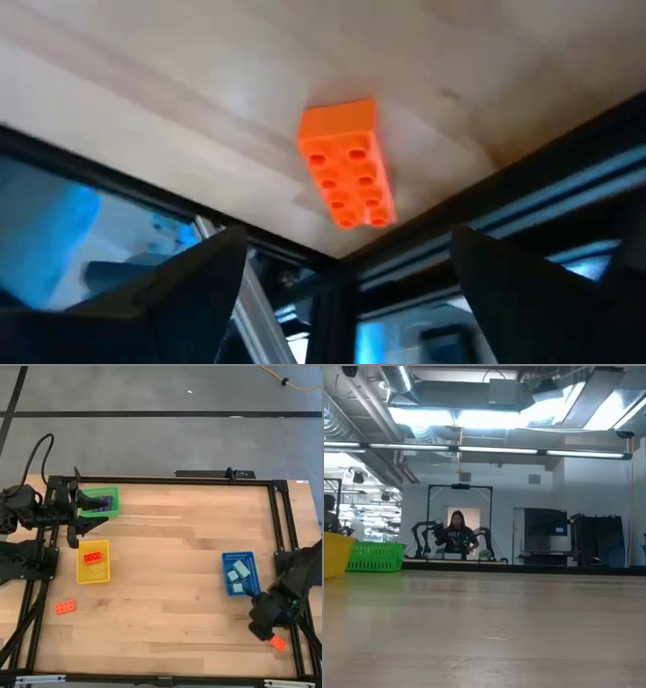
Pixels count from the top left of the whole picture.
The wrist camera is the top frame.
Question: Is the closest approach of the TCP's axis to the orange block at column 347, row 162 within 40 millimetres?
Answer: Yes

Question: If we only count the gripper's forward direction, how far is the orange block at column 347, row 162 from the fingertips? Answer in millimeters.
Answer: Approximately 36 millimetres

